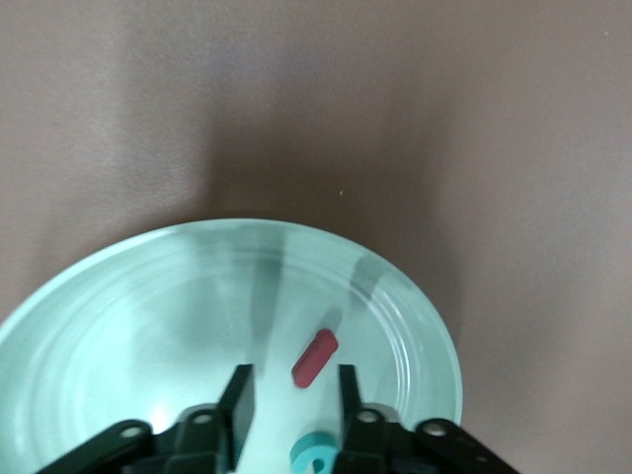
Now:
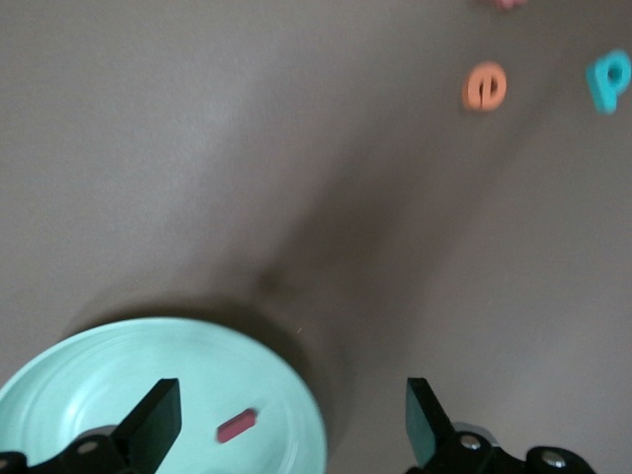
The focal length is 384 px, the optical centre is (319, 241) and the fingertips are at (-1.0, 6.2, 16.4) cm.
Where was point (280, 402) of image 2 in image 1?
[359, 303]
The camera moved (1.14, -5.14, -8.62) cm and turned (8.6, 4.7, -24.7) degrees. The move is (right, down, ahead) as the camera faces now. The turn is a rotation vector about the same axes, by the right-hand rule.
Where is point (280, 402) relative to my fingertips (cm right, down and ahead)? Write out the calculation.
In image 1: (359, 303)
Lens distortion: small
Without the rotation = (359, 303) rotated by (-8.6, -4.7, 24.7) degrees = (286, 367)
Disparity in y = 367 - 402 = -35 px
Pixels from centre = 367 - 241 = 126 px
Depth = (focal length × move down - pixels from centre × move ahead) / disparity = (384 × (-5.14) - 126 × (-8.62)) / (-35) = (-1973.76 - (-1086.12)) / (-35) = -887.64 / (-35) = 25.4 cm
Right of the camera = (x - centre x) × depth / focal length = (280 - 319) × 25.4 / 384 = -2.6 cm
Down from the camera = (y - centre y) × depth / focal length = (402 - 241) × 25.4 / 384 = 10.6 cm
From the fingertips = (right, down, depth) - fingertips = (-2.6, 10.6, 25.4) - (-1.0, 6.2, 16.4) = (-1.6, 4.4, 9.0) cm
If I closed now, would that point be between the fingertips? no
